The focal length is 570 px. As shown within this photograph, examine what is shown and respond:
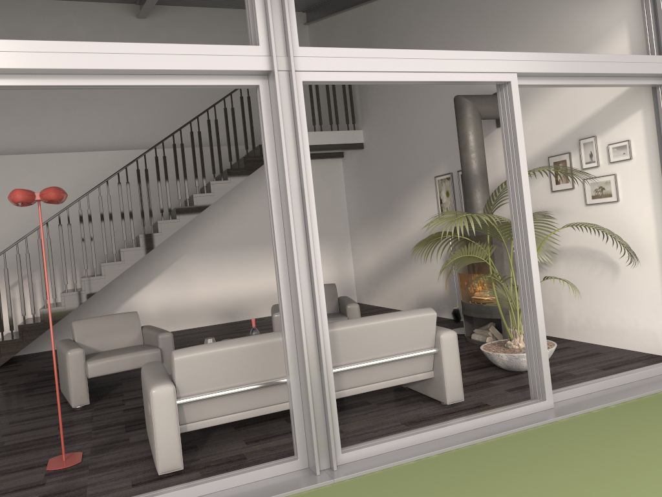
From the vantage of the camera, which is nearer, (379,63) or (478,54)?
(379,63)

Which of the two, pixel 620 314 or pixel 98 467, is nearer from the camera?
pixel 98 467

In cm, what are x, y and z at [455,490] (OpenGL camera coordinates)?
(60, -128, -277)

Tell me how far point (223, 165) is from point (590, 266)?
6.31m

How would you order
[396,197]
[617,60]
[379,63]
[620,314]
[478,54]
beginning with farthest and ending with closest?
[396,197] → [620,314] → [617,60] → [478,54] → [379,63]

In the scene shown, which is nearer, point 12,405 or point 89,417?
point 89,417

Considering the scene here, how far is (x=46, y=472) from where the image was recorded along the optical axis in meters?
3.59

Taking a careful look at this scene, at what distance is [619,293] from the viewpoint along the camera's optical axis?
5118 millimetres

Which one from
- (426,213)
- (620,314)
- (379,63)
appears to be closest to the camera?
(379,63)

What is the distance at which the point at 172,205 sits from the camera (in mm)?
9468

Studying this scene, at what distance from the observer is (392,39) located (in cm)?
846

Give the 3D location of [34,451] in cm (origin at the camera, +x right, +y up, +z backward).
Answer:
(-209, -158, -403)

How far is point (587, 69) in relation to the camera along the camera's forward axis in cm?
398

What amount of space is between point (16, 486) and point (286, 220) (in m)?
2.29

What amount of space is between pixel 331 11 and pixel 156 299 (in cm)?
591

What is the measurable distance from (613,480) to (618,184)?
3038mm

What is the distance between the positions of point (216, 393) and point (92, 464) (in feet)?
3.25

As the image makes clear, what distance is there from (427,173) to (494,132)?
153 cm

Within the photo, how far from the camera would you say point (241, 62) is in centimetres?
308

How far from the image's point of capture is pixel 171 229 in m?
8.48

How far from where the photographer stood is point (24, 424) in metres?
4.73

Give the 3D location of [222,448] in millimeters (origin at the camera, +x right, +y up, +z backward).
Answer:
(-700, -1429, -3683)

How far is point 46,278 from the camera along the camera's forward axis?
376cm
